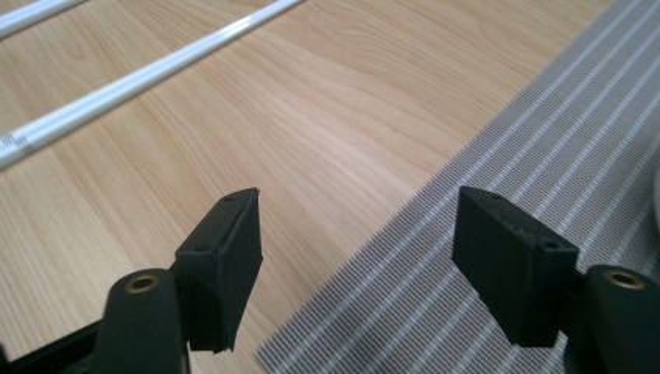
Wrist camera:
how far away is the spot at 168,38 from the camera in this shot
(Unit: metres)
~0.235 metres
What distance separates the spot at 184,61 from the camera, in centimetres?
~22.3 centimetres
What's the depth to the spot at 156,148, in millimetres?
~190 millimetres
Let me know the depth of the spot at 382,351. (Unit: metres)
~0.141 metres
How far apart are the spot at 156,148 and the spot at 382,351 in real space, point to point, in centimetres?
~15.8 centimetres
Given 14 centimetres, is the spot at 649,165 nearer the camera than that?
no
